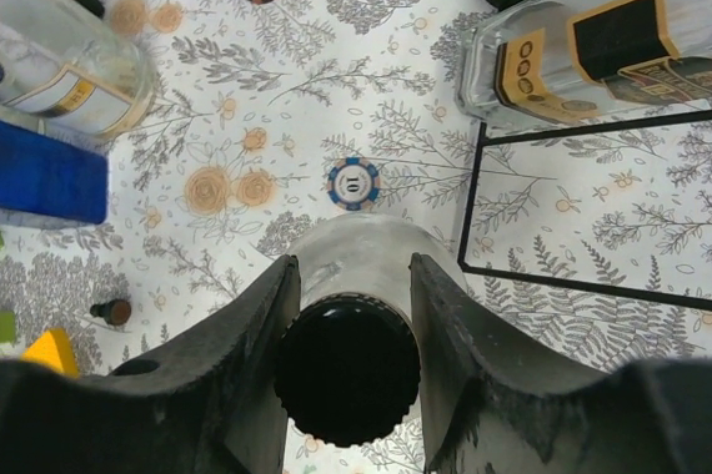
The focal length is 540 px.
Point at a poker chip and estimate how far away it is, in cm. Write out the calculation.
Pixel: (354, 180)
Edges: (327, 183), (380, 183)
Span in the image = 380 - 327 = 53 px
Physical span ≈ 3.9 cm
Depth = focal length × physical span / span in the image = 540 × 3.9 / 53 = 39.7 cm
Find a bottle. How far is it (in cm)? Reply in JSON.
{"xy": [11, 43], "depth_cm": 32.1}
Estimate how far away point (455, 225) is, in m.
0.38
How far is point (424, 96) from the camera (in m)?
0.40
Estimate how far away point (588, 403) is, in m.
0.04
